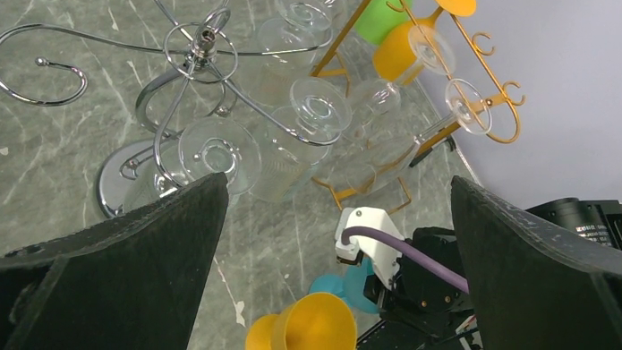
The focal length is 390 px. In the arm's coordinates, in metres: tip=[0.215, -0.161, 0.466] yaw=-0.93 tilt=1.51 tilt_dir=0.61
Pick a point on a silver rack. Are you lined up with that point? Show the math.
Silver rack: pixel (199, 55)
Where the gripper would land, going straight down: (165, 332)
Offset right in the image ≈ -0.063 m, after correcting for the viewing angle (in raw pixels, the point is right of the landing spot)
Offset up in the image ≈ 0.150 m
Image right, in the arm's axes = (cos(yaw), sin(yaw)) = (cos(-0.93), sin(-0.93)) = (0.598, -0.802)
Image up, in the arm's axes = (-sin(yaw), cos(yaw)) = (0.802, 0.598)
Move = offset right · image right + offset up · image up = -0.063 · (0.598, -0.802) + 0.150 · (0.802, 0.598) = (0.083, 0.140) m
Goal = tip + move = (0.215, -0.161) + (0.083, 0.140) = (0.298, -0.021) m
Length of the move = √(0.083² + 0.140²) = 0.163 m
Lined up (within 0.02 m)? 0.163 ≥ 0.02, so no
